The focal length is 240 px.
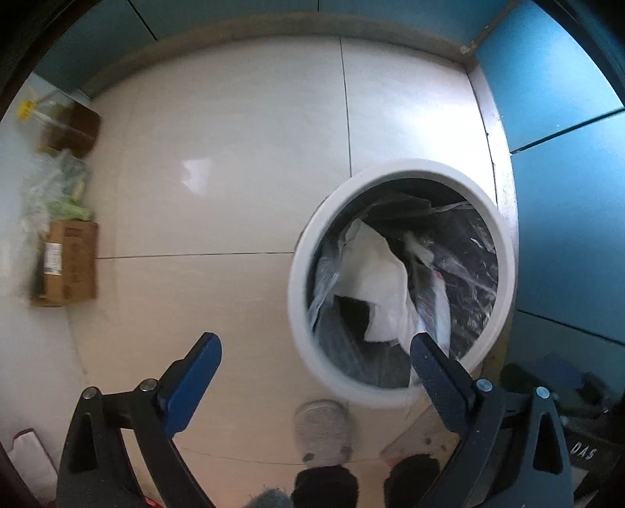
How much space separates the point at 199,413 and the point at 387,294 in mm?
562

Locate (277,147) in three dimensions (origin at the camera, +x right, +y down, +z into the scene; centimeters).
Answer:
(-7.6, -24.8, 44.9)

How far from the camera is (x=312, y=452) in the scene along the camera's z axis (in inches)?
16.47

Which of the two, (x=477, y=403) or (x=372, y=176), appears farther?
(x=372, y=176)

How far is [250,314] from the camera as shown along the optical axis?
1.544ft

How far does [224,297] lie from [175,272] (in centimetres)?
12.8

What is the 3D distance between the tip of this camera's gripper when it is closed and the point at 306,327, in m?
0.07

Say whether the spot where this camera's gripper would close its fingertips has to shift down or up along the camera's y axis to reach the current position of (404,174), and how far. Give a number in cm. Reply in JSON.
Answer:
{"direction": "up", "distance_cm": 11.8}

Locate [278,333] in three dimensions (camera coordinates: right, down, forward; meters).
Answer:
(-0.074, 0.139, 0.475)

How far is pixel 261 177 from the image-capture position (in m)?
0.45

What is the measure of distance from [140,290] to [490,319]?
2.179 feet

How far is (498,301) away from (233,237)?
45.9 cm

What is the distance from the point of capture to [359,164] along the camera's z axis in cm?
45.7

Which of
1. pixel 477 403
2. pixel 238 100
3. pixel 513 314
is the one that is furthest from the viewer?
pixel 238 100

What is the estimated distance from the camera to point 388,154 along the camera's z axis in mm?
457

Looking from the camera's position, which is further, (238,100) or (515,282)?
(238,100)

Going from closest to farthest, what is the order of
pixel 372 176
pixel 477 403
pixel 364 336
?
pixel 477 403 < pixel 372 176 < pixel 364 336

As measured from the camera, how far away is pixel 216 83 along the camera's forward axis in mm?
429

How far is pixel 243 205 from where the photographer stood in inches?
17.94

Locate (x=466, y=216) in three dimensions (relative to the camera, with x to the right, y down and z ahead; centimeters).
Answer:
(17.2, -5.6, 22.7)

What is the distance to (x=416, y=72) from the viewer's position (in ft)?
1.45

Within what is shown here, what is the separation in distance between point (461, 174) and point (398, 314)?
18.6 centimetres

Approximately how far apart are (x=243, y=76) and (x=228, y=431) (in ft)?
2.97

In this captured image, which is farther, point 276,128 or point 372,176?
point 276,128

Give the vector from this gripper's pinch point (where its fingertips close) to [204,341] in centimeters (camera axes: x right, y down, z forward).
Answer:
(-5.2, 0.1, -2.8)

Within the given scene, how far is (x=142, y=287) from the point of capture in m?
0.46

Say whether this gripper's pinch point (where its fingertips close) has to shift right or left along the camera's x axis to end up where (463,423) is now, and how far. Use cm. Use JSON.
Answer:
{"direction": "right", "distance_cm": 5.3}
